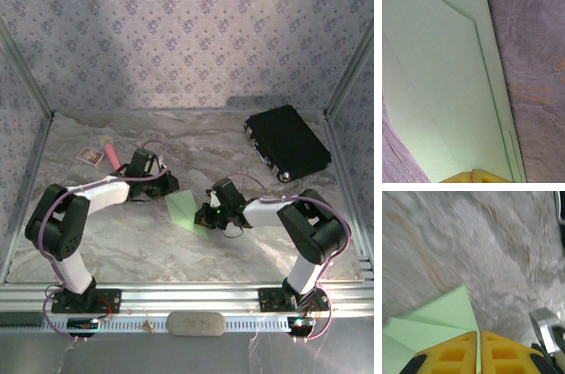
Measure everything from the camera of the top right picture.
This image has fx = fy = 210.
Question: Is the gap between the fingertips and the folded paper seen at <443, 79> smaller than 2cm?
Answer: No.

